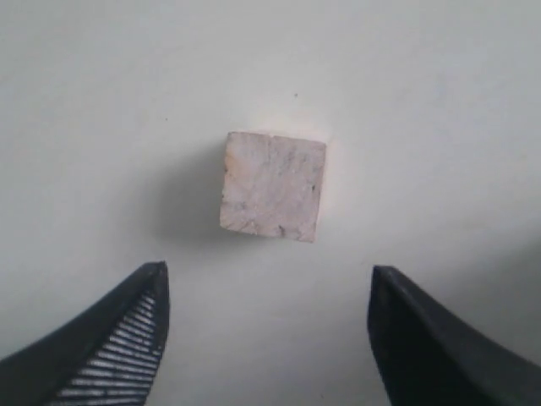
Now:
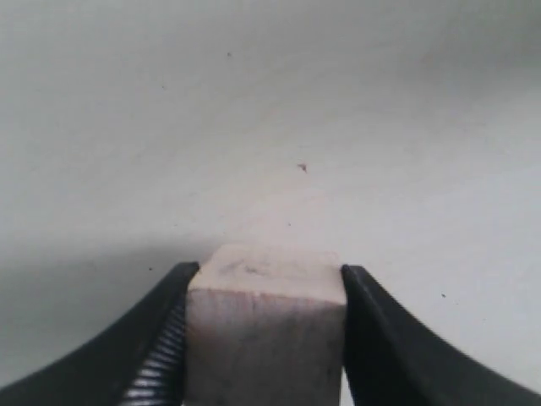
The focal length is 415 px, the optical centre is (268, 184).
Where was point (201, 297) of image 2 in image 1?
moved
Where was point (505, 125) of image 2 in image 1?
out of view
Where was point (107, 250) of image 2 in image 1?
out of view
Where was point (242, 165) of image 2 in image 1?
out of view
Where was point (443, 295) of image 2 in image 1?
out of view
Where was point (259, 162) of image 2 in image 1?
out of view
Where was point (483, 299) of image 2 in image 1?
out of view
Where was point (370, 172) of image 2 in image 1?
out of view
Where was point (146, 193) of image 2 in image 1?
out of view
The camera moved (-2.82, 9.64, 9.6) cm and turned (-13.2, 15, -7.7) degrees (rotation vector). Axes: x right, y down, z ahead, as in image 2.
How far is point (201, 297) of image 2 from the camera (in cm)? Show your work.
In image 1: it moved, so can't triangulate
Estimated depth ≈ 9.7 cm
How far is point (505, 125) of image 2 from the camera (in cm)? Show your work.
In image 1: out of view, so can't triangulate
Estimated depth ≈ 14.2 cm
